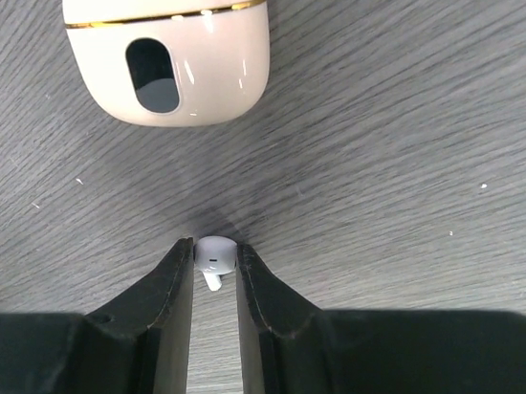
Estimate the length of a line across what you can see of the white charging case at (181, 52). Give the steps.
Real span: about 5.1 cm
Edge pixels: (74, 52), (269, 52)
Span in the image = 269 - 74 = 195 px
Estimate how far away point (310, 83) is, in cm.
10.5
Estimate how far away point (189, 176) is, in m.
0.137
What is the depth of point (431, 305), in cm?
13.7
